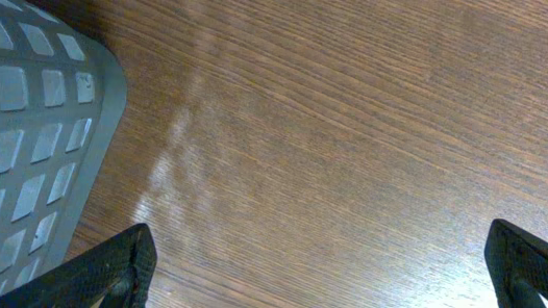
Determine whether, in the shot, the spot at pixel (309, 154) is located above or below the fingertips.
above
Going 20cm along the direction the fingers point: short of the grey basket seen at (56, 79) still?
no
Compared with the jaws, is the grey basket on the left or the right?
left
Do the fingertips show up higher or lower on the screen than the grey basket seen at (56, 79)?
lower
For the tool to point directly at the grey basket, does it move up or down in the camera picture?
up
